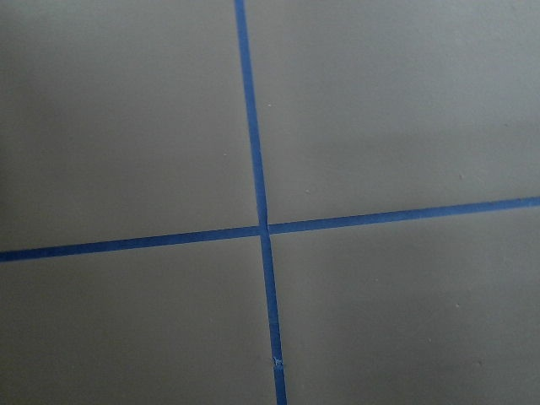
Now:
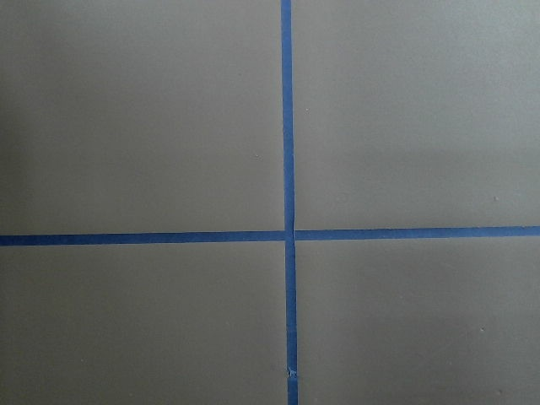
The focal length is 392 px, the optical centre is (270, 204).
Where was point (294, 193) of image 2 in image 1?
[265, 188]
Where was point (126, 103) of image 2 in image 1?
[93, 115]
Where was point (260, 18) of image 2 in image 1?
[216, 20]
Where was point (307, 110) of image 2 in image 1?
[270, 106]
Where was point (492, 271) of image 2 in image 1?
[463, 247]
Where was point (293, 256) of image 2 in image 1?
[268, 249]
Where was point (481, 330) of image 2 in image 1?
[457, 305]
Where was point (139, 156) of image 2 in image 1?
[110, 166]
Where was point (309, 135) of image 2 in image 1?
[274, 130]
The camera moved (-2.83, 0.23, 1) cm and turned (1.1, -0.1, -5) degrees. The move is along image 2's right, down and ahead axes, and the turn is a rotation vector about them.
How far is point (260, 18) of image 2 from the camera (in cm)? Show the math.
Same point in image 1: (216, 20)
Lens distortion: small
Without the rotation = (216, 20) rotated by (-1.1, 0.1, 5) degrees = (233, 25)
Disparity in x = 233 - 260 = -27 px
Pixels from centre = 233 - 270 = -37 px
Depth = (focal length * move right - pixels from centre * move ahead) / disparity = (392 * (-2.83) - (-37) * 1) / (-27) = (-1109.36 - (-37)) / (-27) = -1072.36 / (-27) = 39.7 cm
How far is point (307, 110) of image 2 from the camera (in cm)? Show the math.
Same point in image 1: (270, 106)
Lens distortion: small
Without the rotation = (270, 106) rotated by (-1.1, 0.1, 5) degrees = (279, 114)
Disparity in x = 279 - 307 = -28 px
Pixels from centre = 279 - 270 = 9 px
Depth = (focal length * move right - pixels from centre * move ahead) / disparity = (392 * (-2.83) - 9 * 1) / (-28) = (-1109.36 - 9) / (-28) = -1118.36 / (-28) = 39.9 cm
